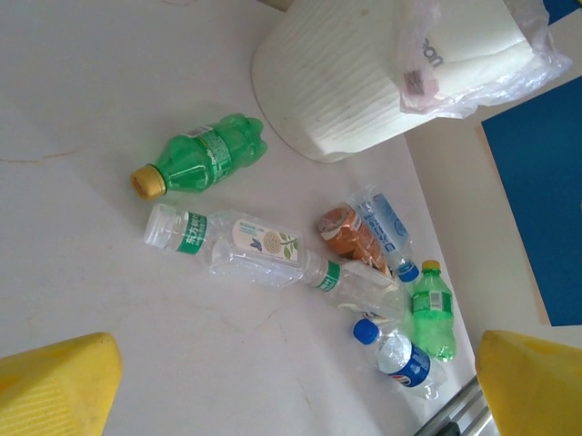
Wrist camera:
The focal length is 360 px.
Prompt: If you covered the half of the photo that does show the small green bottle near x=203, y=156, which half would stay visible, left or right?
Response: right

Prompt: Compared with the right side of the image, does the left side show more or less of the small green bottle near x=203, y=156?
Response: more

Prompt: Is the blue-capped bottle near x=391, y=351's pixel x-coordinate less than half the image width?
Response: no

